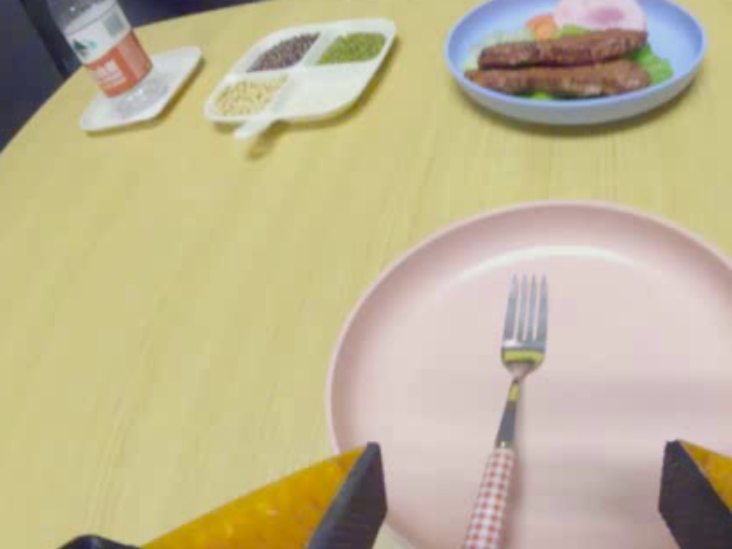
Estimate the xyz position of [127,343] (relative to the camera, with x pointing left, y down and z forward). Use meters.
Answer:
(0.158, 0.053, 0.343)

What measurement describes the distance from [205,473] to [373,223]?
0.196 meters

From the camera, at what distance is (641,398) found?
223 mm

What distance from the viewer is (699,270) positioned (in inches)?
9.31

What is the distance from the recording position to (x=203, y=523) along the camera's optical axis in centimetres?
11.0

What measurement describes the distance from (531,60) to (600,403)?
27.5cm

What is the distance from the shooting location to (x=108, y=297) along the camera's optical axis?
37.7 cm

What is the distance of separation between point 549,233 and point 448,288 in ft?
0.202

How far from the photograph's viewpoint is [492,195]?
13.20 inches

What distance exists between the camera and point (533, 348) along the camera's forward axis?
0.255 metres

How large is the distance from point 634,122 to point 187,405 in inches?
13.78

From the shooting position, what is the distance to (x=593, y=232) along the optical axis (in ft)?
0.896

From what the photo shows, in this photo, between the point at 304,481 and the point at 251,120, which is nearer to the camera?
the point at 304,481

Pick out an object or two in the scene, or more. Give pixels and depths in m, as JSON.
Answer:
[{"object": "fork", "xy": [500, 443], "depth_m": 0.217}, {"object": "pink plate", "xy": [662, 341], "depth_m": 0.234}]

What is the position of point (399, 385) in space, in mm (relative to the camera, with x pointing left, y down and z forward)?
(-14, 60, 264)

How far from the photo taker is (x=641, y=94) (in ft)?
1.000

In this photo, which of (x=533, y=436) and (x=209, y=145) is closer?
(x=533, y=436)

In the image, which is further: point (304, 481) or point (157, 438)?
point (157, 438)
